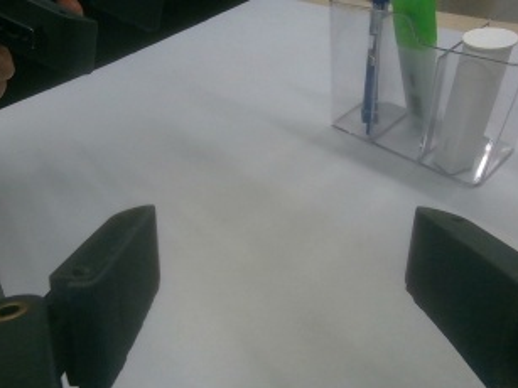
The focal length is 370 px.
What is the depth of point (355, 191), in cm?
25.7
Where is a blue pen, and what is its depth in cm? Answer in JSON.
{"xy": [370, 117], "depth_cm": 27.6}
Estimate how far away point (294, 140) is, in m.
0.309
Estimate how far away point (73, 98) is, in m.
0.429
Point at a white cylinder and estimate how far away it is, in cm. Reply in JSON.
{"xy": [490, 43], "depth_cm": 19.4}
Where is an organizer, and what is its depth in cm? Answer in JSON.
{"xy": [442, 103], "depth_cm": 22.3}
